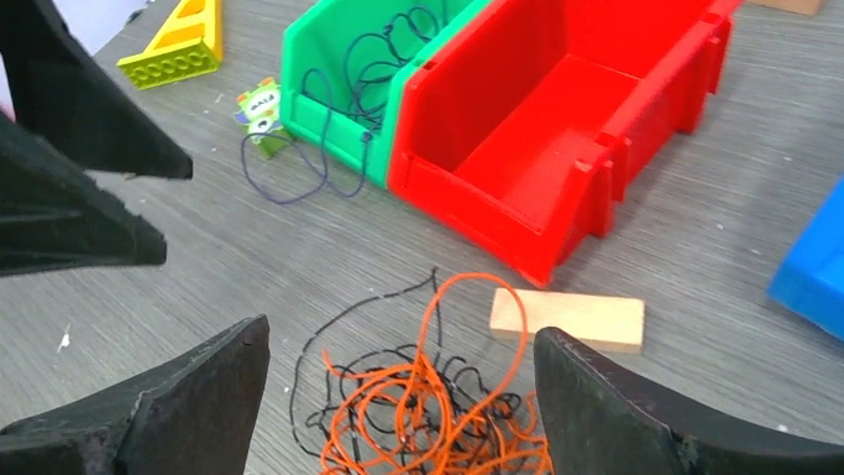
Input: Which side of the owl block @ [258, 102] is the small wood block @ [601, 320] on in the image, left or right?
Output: right
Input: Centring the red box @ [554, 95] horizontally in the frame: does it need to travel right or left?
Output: left
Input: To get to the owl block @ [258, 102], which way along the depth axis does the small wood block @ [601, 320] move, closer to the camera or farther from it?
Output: farther
